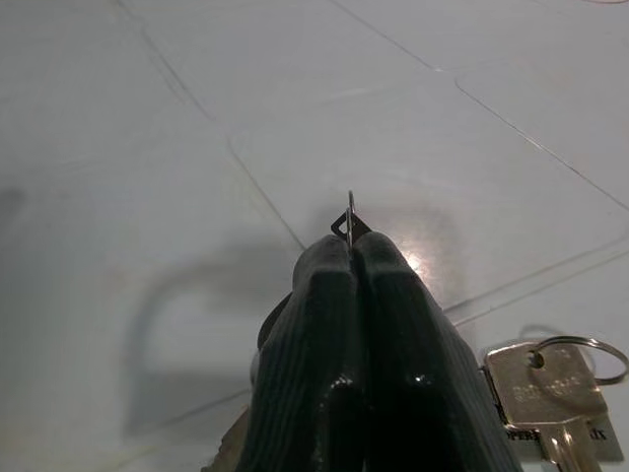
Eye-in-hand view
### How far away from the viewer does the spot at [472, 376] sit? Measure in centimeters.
~6.2cm

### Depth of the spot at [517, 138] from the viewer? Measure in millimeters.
~160mm

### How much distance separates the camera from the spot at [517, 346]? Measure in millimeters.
~103mm

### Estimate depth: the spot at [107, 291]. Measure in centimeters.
~11.3cm

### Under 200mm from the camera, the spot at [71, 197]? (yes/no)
Yes

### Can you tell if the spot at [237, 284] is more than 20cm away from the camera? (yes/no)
No

